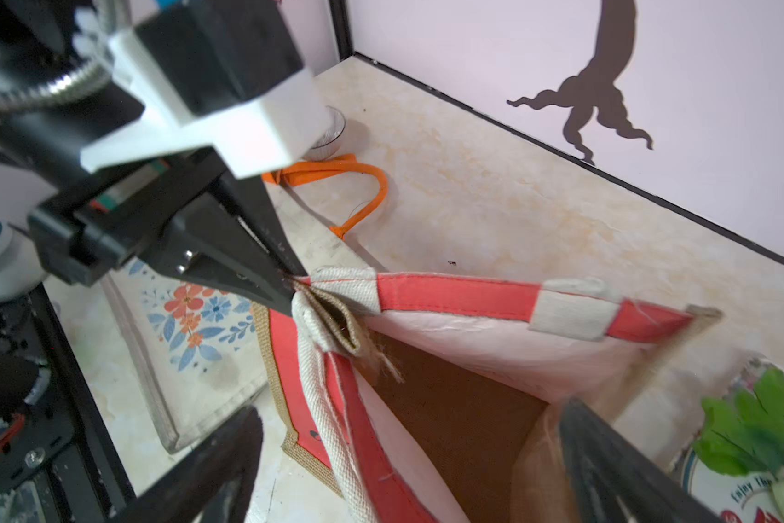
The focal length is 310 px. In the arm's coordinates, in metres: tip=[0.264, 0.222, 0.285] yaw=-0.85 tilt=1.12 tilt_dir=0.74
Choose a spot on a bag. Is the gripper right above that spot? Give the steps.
Bag: at (451, 342)
Spot straight below the gripper: (419, 477)
Gap right in the image ≈ 0.022 m
Gap up in the image ≈ 0.057 m
Image right, in the arm's axes = (cos(yaw), sin(yaw)) = (cos(-0.85), sin(-0.85)) = (0.660, -0.751)
Image up, in the arm's axes = (-sin(yaw), cos(yaw)) = (0.751, 0.660)
Move = gap right * image right + gap up * image up = 0.022 * (0.660, -0.751) + 0.057 * (0.751, 0.660) = (0.057, 0.021) m
New position = tip + move = (0.264, 0.222) + (0.057, 0.021) = (0.321, 0.243) m
Length of the move = sqrt(0.057^2 + 0.021^2) = 0.061 m
Lined up (within 0.02 m)? 0.061 >= 0.02, so no
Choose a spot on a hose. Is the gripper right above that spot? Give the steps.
Hose: at (67, 87)
Spot straight below the gripper: (419, 477)
Gap right in the image ≈ -0.138 m
Gap up in the image ≈ 0.103 m
Image right, in the arm's axes = (cos(yaw), sin(yaw)) = (cos(-0.85), sin(-0.85)) = (0.660, -0.751)
Image up, in the arm's axes = (-sin(yaw), cos(yaw)) = (0.751, 0.660)
Move = gap right * image right + gap up * image up = -0.138 * (0.660, -0.751) + 0.103 * (0.751, 0.660) = (-0.014, 0.172) m
New position = tip + move = (0.264, 0.222) + (-0.014, 0.172) = (0.250, 0.394) m
Length of the move = sqrt((-0.014)^2 + 0.172^2) = 0.173 m
Lined up (within 0.02 m)? 0.173 >= 0.02, so no
